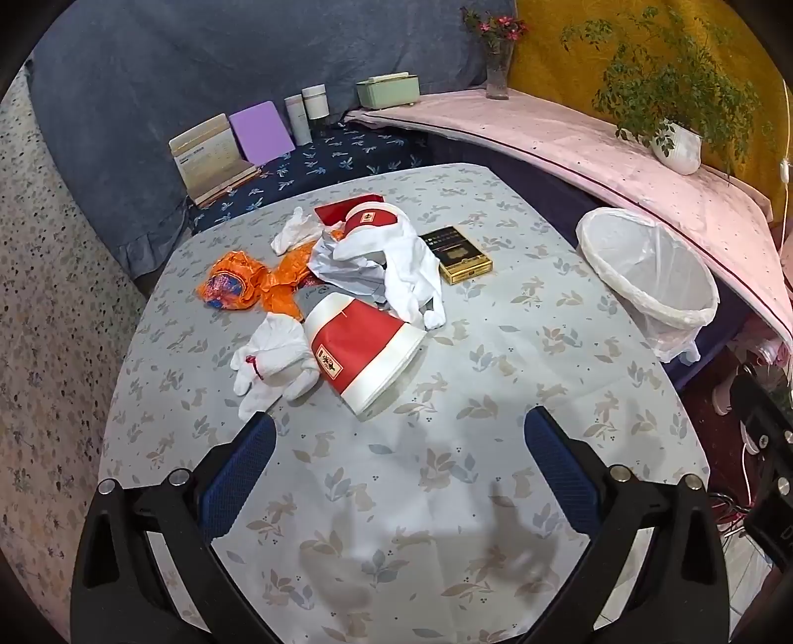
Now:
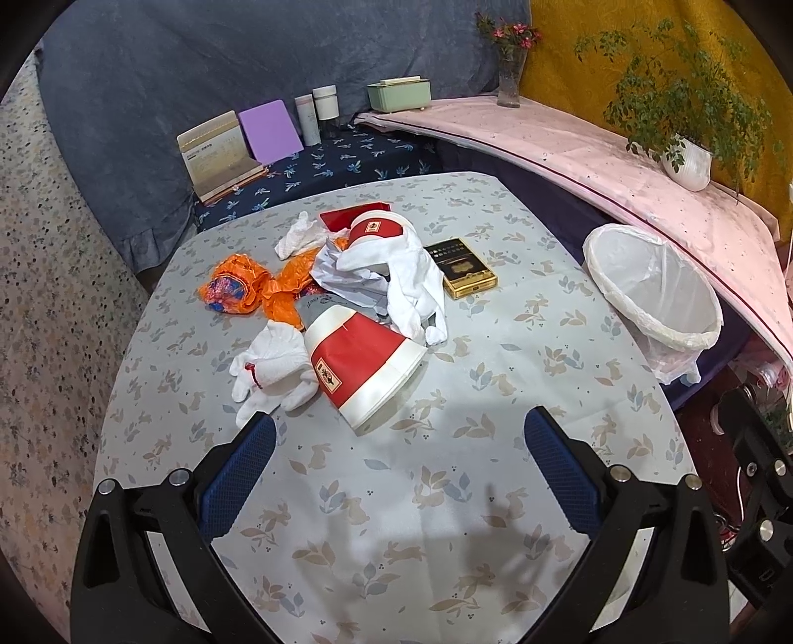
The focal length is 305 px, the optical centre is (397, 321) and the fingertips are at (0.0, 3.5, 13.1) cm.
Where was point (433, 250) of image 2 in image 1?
[428, 238]
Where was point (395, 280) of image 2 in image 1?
[392, 266]
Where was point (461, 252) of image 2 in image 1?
[456, 239]
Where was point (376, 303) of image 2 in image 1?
[374, 292]
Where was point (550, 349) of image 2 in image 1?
[548, 329]
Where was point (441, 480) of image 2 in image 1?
[447, 462]
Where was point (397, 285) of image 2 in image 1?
[394, 271]
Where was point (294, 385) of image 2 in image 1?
[295, 375]
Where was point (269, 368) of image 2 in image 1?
[270, 359]
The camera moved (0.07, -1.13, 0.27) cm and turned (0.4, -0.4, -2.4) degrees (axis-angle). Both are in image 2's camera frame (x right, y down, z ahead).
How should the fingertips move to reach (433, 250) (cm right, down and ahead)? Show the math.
In image 1: (428, 238)
Lens distortion: small
With the camera's turn undone = (428, 238) rotated by (-0.4, 0.4, 2.4) degrees = (433, 242)
Parallax in y = 242 - 250 = -8 px, too small to triangulate
Depth: about 36.7 cm
Right of the camera: about 4.4 cm
Down from the camera: about -8.7 cm
From the fingertips = (right, down, depth) - fingertips = (4.4, -8.7, 36.7) - (0.0, 3.5, 13.1) = (4.4, -12.2, 23.6) cm
Would the fingertips close on that exact spot? no
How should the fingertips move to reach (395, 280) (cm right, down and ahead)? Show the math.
In image 1: (392, 266)
Lens distortion: small
With the camera's turn undone = (392, 266) rotated by (-0.4, 0.4, 2.4) degrees = (396, 268)
Parallax in y = 268 - 280 = -12 px
Pixels from centre = 268 - 321 = -53 px
Depth = (focal length * move down - pixels from centre * move ahead) / parallax = (305 * (-1.13) - (-53) * 0.27) / (-12) = (-344.65 - (-14.31)) / (-12) = -330.34 / (-12) = 27.5 cm
Right of the camera = (x - centre x) * depth / focal length = (395 - 397) * 27.5 / 305 = -0.2 cm
Down from the camera = (y - centre y) * depth / focal length = (280 - 321) * 27.5 / 305 = -3.7 cm
From the fingertips = (right, down, depth) - fingertips = (-0.2, -3.7, 27.5) - (0.0, 3.5, 13.1) = (-0.2, -7.2, 14.4) cm
Would the fingertips close on that exact spot? no
